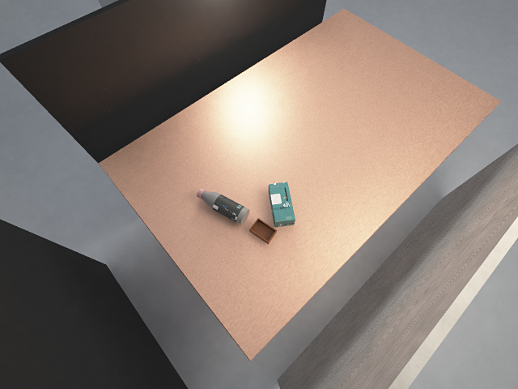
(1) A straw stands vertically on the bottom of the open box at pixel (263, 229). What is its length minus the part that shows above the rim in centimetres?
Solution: Around 1.7 centimeters
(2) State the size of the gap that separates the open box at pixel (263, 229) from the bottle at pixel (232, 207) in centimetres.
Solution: Around 2.8 centimeters
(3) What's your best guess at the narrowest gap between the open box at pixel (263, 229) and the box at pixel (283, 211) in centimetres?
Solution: Around 0.9 centimeters
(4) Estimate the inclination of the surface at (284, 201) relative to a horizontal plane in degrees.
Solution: Around 0 deg
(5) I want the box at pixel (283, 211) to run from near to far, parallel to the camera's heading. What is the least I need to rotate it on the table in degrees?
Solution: Around 8 deg
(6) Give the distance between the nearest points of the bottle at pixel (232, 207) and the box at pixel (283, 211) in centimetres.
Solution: Around 6.5 centimeters
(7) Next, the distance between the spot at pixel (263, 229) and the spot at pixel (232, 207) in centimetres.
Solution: Around 11.1 centimeters
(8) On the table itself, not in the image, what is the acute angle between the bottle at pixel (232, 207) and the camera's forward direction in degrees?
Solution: Around 60 deg
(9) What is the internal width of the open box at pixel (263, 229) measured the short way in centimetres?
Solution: Around 3.7 centimeters
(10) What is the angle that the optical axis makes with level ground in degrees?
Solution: Around 64 deg
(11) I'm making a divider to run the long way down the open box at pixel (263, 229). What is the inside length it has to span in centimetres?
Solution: Around 6.0 centimeters
